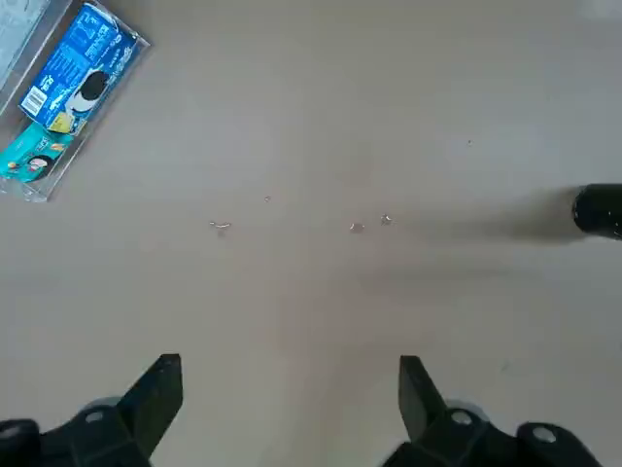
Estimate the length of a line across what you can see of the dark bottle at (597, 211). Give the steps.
True size: about 8.1 cm
Endpoints: (597, 184), (597, 234)
Size in the image = 234 - 184 = 50 px
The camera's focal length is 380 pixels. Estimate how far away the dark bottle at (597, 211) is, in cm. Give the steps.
Depth = focal length * true size / size in the image = 380 * 8.1 / 50 = 61.6 cm
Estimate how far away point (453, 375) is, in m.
0.671
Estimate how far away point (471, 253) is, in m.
0.635
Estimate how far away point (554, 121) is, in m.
0.600
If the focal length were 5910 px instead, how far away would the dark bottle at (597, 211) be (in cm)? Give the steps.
Depth = focal length * true size / size in the image = 5910 * 8.1 / 50 = 957.4 cm
